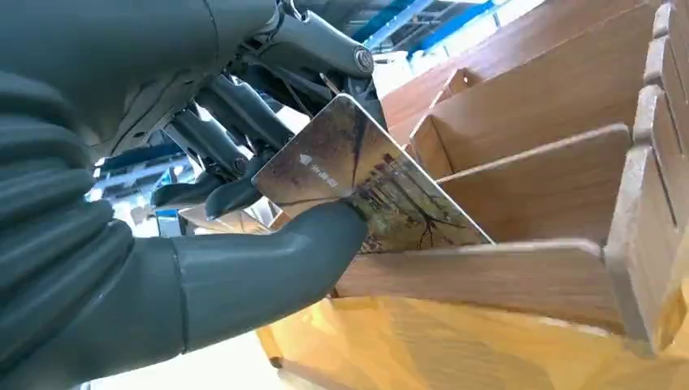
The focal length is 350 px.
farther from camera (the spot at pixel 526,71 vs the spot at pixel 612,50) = the spot at pixel 526,71
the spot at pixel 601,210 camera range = 8.6 centimeters
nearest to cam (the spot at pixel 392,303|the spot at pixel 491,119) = the spot at pixel 392,303
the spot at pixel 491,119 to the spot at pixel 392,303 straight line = 10.4 centimeters
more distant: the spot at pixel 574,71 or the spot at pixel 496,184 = the spot at pixel 574,71
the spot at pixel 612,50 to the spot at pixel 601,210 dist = 7.7 centimeters
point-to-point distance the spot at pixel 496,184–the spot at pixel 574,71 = 7.3 centimeters
